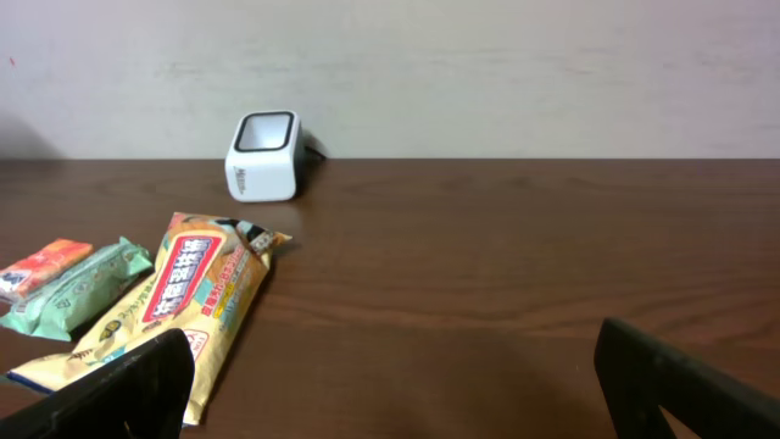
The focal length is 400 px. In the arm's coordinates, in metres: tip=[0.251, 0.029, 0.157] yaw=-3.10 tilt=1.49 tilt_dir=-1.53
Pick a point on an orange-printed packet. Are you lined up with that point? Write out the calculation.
Orange-printed packet: pixel (28, 274)
Going straight down, the gripper lands: below the picture
Gap right in the picture ≈ -0.339 m
Gap up in the picture ≈ 0.223 m
Picture right, in the arm's axes = (cos(yaw), sin(yaw)) = (cos(-3.10), sin(-3.10)) = (-0.999, -0.042)
Picture up, in the arm's axes = (-sin(yaw), cos(yaw)) = (0.042, -0.999)
Move = gap right × picture right + gap up × picture up = -0.339 × (-0.999, -0.042) + 0.223 × (0.042, -0.999) = (0.348, -0.209) m
New position = tip + move = (0.251, 0.029) + (0.348, -0.209) = (0.599, -0.180) m
Distance to move = √(0.348² + (-0.209)²) = 0.406 m
Lined up (within 0.02 m)? 0.406 ≥ 0.02, so no
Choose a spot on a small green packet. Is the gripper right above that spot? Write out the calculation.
Small green packet: pixel (68, 300)
Going straight down, the gripper lands: below the picture
Gap right in the picture ≈ -0.270 m
Gap up in the picture ≈ 0.181 m
Picture right, in the arm's axes = (cos(yaw), sin(yaw)) = (cos(-3.10), sin(-3.10)) = (-0.999, -0.042)
Picture up, in the arm's axes = (-sin(yaw), cos(yaw)) = (0.042, -0.999)
Move = gap right × picture right + gap up × picture up = -0.270 × (-0.999, -0.042) + 0.181 × (0.042, -0.999) = (0.277, -0.169) m
New position = tip + move = (0.251, 0.029) + (0.277, -0.169) = (0.528, -0.140) m
Distance to move = √(0.277² + (-0.169)²) = 0.324 m
Lined up (within 0.02 m)? 0.324 ≥ 0.02, so no
